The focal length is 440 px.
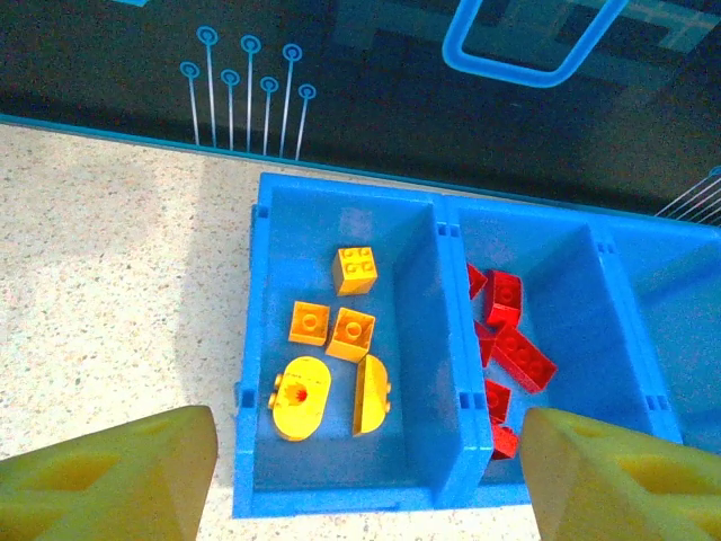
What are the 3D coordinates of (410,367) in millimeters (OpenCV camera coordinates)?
(44, 85, 382)

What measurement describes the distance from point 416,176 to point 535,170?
0.145m

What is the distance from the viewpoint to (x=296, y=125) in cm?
47.0

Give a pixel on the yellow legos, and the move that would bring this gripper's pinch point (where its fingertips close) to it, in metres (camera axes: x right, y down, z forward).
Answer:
[338, 338], offset (-0.020, 0.026, 0.291)

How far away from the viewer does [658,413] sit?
32.3 centimetres

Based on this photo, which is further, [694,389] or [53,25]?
[694,389]

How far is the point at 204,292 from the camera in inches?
15.83

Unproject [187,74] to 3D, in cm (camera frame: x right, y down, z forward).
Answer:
(-16.4, -18.5, 41.3)

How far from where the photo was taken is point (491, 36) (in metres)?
0.382

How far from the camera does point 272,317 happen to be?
1.322ft

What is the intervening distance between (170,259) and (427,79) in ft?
0.979

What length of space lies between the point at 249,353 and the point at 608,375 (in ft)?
0.954

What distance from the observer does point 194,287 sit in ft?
1.319

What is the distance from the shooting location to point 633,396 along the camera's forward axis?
1.098ft

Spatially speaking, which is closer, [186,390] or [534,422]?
[534,422]

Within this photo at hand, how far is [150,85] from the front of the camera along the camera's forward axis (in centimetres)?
42.3

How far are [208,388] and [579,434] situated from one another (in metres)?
0.341
